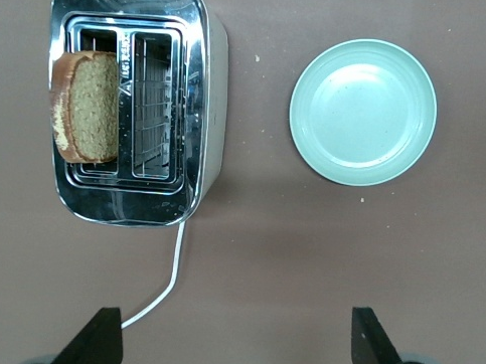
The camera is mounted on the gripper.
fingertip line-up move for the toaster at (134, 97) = left by 11 cm, up by 11 cm
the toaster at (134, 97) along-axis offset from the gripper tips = 22 cm
